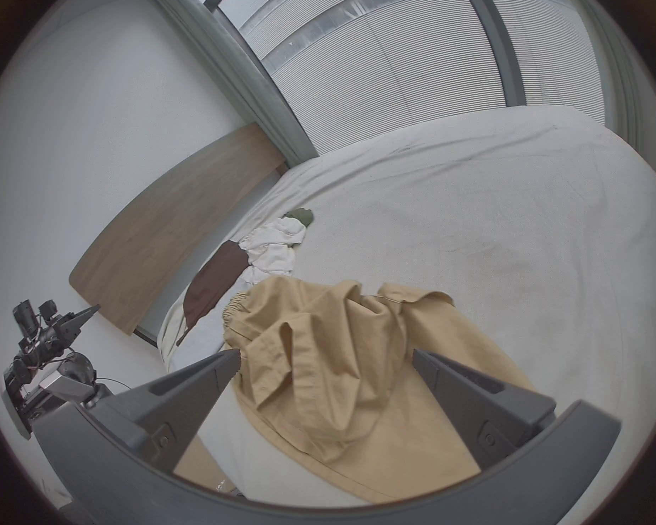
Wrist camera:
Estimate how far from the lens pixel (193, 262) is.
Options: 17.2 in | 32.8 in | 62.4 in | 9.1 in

32.8 in

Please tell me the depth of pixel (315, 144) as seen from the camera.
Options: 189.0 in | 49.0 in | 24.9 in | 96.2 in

49.0 in

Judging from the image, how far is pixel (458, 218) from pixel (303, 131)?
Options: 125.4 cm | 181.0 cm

125.4 cm

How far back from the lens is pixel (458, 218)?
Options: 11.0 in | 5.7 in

11.0 in

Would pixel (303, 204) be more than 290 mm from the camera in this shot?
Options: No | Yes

Yes

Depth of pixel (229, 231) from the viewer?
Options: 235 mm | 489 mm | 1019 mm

1019 mm

